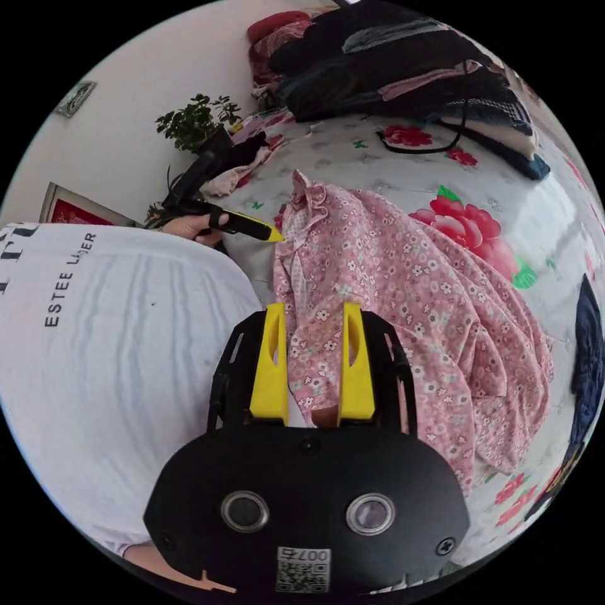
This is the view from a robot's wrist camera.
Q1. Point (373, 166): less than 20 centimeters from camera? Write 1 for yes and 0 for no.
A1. 0

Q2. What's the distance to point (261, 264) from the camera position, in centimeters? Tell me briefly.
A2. The camera is separated from point (261, 264) by 31.4 centimeters.

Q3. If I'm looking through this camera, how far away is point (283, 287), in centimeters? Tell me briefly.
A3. The distance from the camera to point (283, 287) is 27.5 centimeters.

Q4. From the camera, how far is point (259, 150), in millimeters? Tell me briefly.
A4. The depth of point (259, 150) is 439 millimeters.

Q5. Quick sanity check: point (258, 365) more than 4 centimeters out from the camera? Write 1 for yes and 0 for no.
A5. 1

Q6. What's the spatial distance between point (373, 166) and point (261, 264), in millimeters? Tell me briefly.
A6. The estimated distance from point (261, 264) to point (373, 166) is 297 millimeters.

